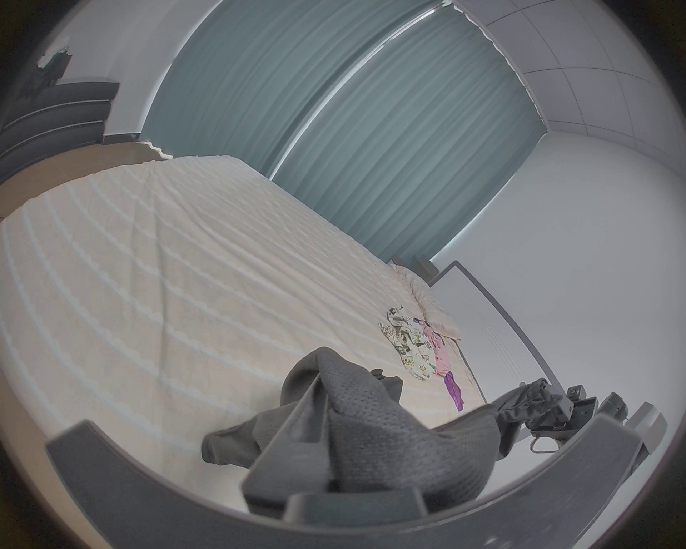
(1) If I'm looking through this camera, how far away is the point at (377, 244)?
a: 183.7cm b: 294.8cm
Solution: a
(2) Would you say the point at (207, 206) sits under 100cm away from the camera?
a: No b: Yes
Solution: b
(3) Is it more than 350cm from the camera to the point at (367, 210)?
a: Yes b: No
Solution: b
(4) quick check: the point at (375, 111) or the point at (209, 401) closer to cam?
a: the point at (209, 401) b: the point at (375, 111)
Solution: a
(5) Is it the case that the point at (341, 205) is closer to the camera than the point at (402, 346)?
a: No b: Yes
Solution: a
